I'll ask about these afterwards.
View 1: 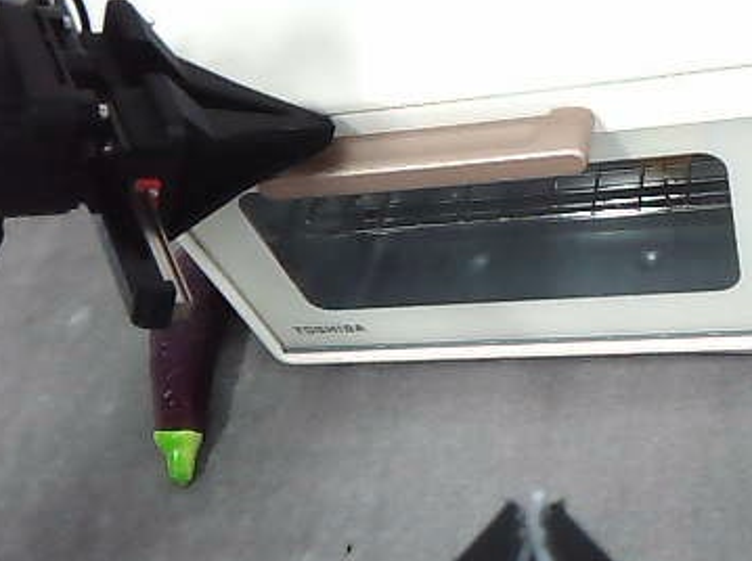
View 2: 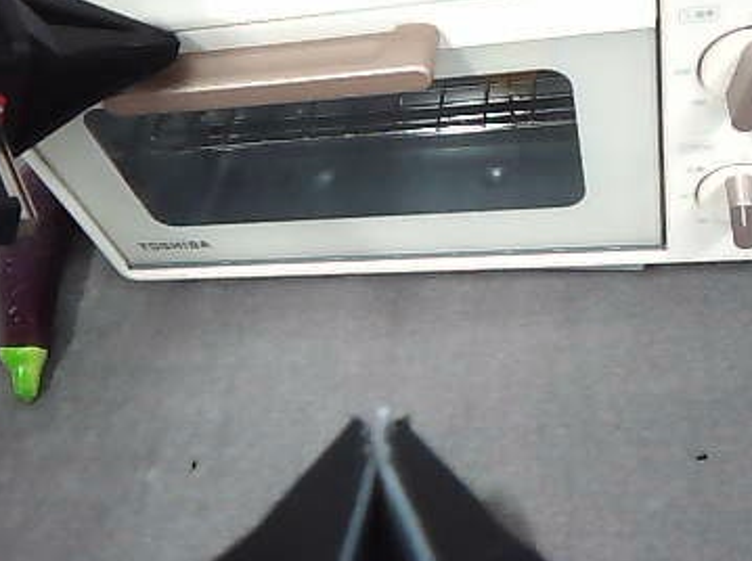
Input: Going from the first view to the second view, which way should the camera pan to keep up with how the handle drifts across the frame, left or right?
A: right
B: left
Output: B
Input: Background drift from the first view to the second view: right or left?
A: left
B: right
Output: A
